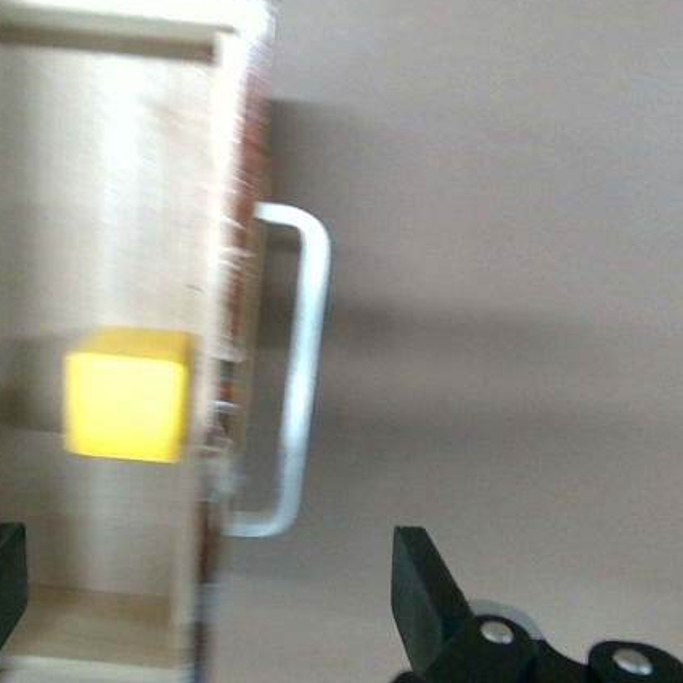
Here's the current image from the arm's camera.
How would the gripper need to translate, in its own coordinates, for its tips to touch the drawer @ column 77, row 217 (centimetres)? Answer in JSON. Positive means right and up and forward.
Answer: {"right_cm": -7.0, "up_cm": 9.1, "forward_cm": 13.2}
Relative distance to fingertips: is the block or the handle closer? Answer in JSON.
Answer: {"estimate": "block"}
